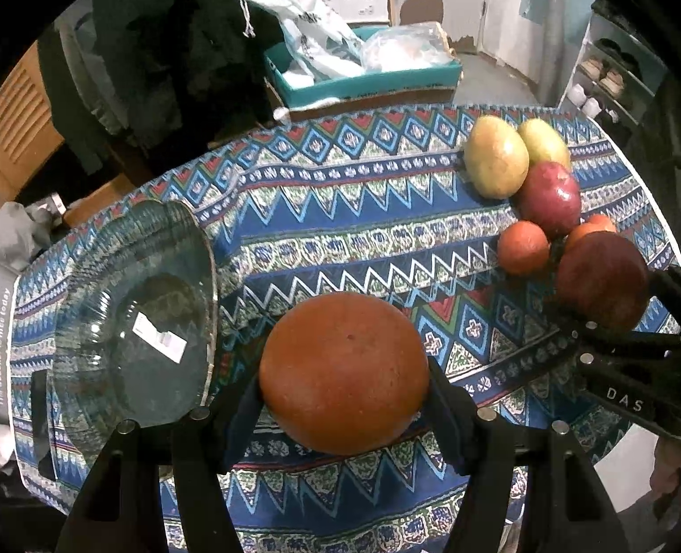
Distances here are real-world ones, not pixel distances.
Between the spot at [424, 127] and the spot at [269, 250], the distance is 8.3 in.
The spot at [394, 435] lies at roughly 3.3 in from the camera.
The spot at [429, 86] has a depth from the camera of 16.0 in.
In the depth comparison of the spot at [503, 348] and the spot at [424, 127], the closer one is the spot at [503, 348].
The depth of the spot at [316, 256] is 7.6 in.
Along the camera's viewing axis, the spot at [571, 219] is 6.9 in out.
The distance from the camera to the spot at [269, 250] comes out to 7.5 in.
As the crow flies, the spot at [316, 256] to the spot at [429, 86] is 17.6 in.
